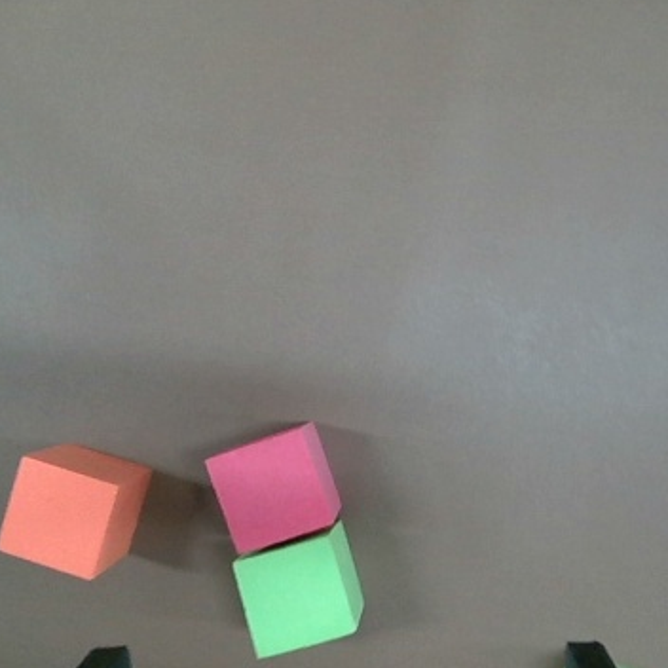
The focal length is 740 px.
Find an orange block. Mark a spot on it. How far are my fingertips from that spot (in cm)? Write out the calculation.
Where the fingertips would meet: at (351, 653), depth ≈ 16.4 cm
Orange block: at (76, 496), depth ≈ 42.4 cm
Forward = object depth - fingertip depth = 42.4 - 16.4 = 26.0 cm
Right of the fingertips ≈ -17.6 cm
Down from the fingertips ≈ 0.4 cm
Straight-line distance = sqrt(forward^2 + right^2 + down^2) = sqrt(26.0^2 + (-17.6)^2 + 0.4^2) = 31.4 cm
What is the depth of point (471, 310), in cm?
47.4
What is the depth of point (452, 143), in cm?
46.9
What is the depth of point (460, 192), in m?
0.471
